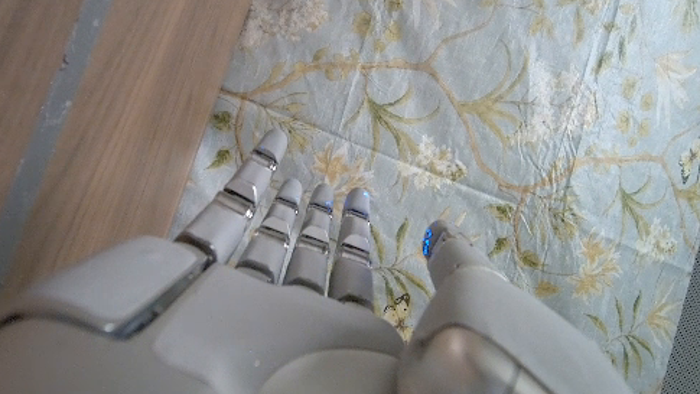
depth to the spot at (565, 209) - 20.6 inches
estimated depth of the floral backdrop cloth at (510, 101) - 19.5 inches
the spot at (228, 80) depth value - 17.5 inches
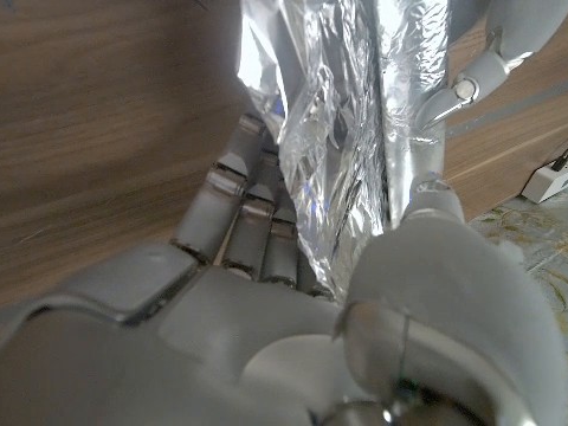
depth to the spot at (127, 174) - 9.7 inches
estimated depth of the spot at (530, 68) - 15.6 inches
the spot at (204, 85) depth value - 9.1 inches
